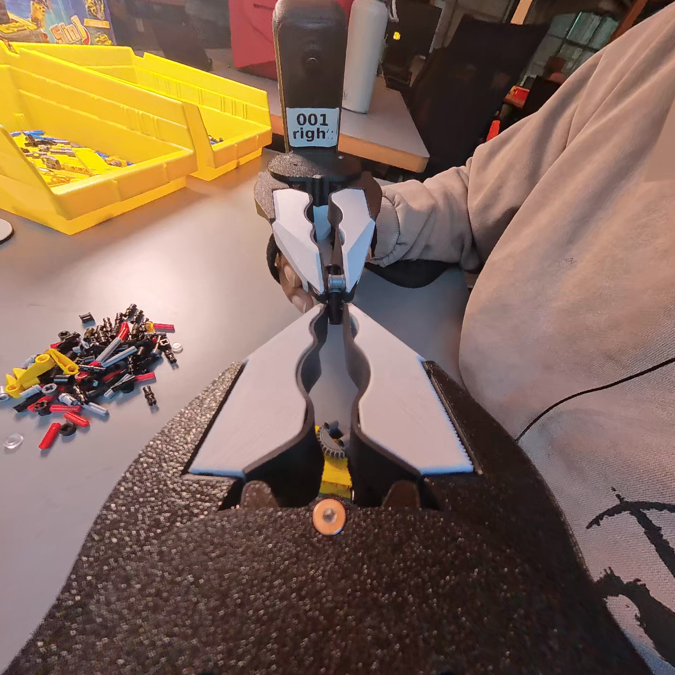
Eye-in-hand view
The depth at pixel (x=14, y=605) is 0.132 m.
Between pixel (x=187, y=394) and pixel (x=226, y=468), the nearer to the camera turns out to be pixel (x=226, y=468).
From where the picture was taken, pixel (x=551, y=327) is about 0.211 m away.
Between pixel (x=619, y=522) and pixel (x=28, y=30), the one lying at greater depth is pixel (x=28, y=30).
The image puts pixel (x=317, y=583) at a depth of 0.044 m.
